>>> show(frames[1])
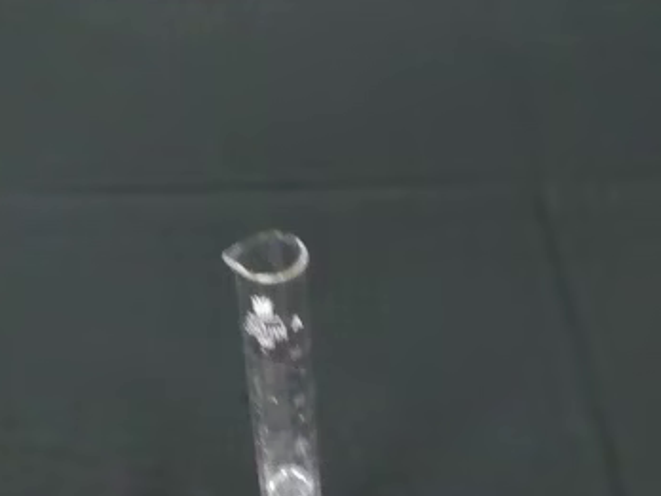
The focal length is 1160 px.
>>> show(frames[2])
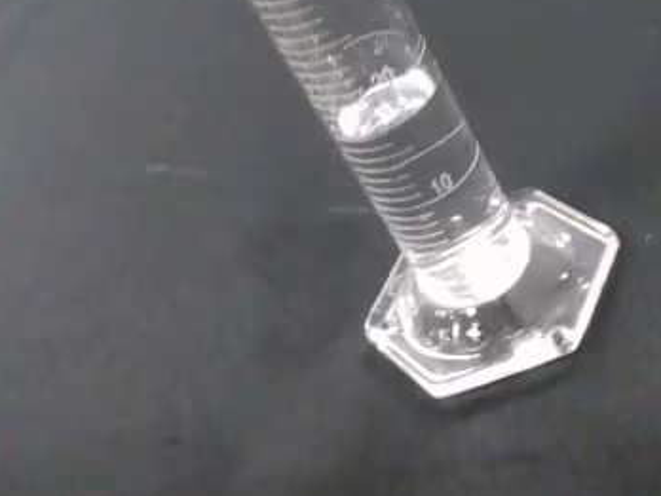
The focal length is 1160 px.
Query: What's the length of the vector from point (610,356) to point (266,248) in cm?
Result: 11.9
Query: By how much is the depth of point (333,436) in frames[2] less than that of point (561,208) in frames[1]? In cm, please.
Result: 48.8
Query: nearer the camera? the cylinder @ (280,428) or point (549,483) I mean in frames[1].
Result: cylinder @ (280,428)
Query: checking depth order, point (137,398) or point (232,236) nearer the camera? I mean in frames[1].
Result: point (137,398)
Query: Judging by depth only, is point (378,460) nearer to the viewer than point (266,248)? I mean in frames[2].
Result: Yes
